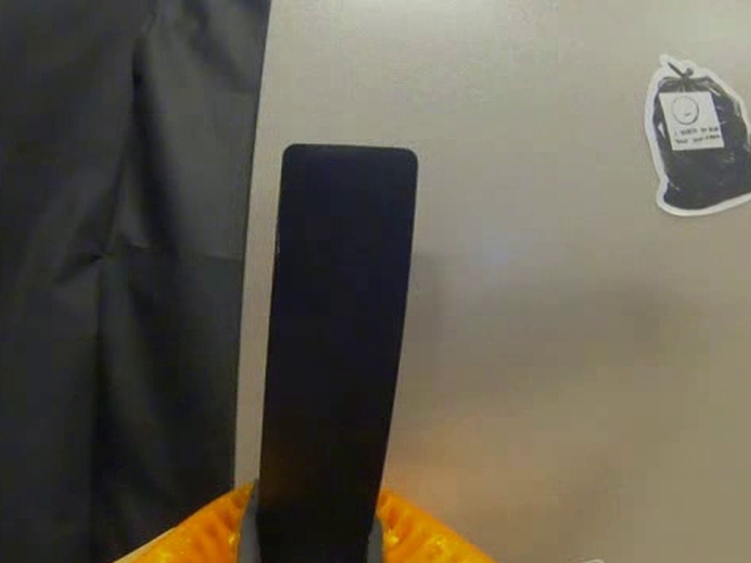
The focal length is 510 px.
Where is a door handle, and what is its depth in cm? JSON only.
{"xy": [339, 347], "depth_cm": 11.6}
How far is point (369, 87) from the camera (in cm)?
16.0
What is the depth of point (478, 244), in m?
0.148
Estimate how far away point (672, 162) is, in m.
0.125
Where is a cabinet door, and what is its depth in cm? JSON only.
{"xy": [606, 158], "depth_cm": 13.3}
